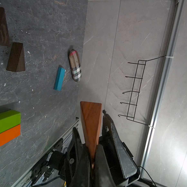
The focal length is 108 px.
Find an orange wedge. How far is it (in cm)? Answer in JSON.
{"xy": [90, 119], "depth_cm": 9.7}
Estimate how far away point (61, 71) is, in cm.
44.1
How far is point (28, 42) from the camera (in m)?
0.290
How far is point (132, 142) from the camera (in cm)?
69.7
